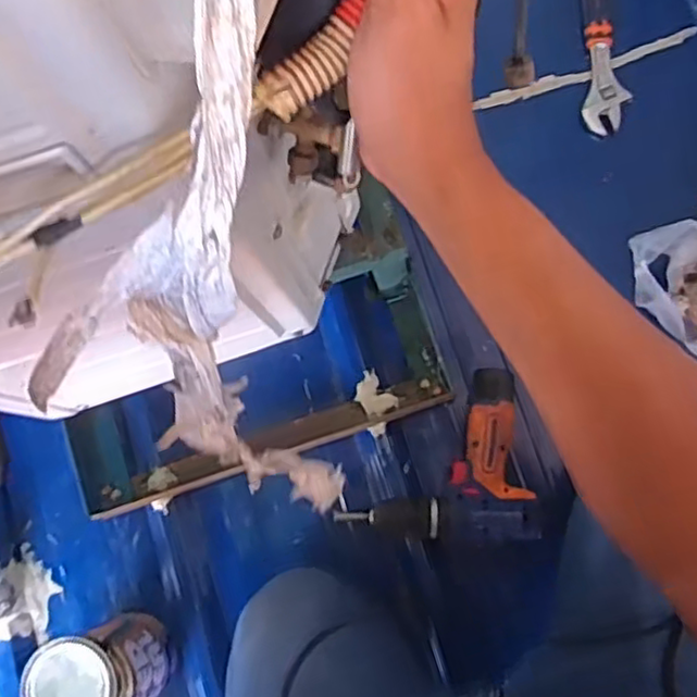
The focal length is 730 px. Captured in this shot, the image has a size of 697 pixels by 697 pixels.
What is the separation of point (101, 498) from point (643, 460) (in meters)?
0.723

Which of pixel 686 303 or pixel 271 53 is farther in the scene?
pixel 686 303

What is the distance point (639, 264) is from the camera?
0.732 m

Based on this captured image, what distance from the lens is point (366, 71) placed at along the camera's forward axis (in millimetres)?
309

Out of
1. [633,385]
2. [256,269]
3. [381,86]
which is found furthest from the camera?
[256,269]

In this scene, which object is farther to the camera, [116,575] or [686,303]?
[116,575]

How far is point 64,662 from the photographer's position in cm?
75.5

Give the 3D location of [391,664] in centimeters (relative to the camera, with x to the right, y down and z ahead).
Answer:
(4.6, 32.8, 75.7)

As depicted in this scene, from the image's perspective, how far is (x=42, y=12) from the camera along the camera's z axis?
243 millimetres

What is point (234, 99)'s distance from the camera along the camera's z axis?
0.813 ft

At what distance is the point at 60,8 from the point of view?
24.5 centimetres

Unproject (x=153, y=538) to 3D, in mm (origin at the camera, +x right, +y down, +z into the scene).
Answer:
(-235, 232, 917)

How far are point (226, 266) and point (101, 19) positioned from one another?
0.307 ft

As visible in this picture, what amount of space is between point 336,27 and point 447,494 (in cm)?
62.1

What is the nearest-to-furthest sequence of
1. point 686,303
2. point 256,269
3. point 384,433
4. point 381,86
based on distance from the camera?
point 381,86
point 256,269
point 686,303
point 384,433

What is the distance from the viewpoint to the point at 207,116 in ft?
0.800

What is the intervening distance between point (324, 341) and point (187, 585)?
1.108 ft

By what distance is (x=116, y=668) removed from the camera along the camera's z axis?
766mm

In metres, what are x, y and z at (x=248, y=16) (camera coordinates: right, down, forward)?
(-0.032, -0.109, 0.241)

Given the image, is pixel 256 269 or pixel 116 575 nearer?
pixel 256 269

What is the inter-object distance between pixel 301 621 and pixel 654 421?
511mm

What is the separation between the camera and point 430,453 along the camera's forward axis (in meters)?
0.901

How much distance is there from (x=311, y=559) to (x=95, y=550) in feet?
0.879
